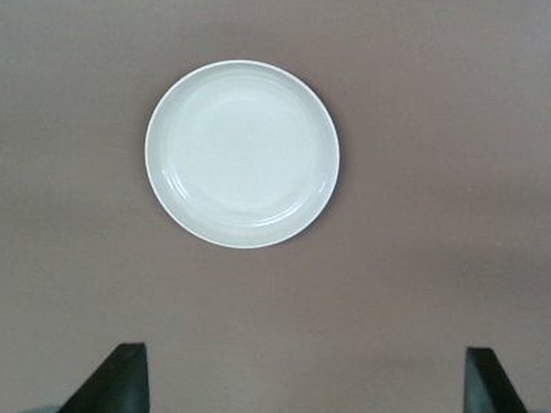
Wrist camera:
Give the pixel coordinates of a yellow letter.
I can't see the yellow letter here.
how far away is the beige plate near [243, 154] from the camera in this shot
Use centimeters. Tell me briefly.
58.5 centimetres from the camera.
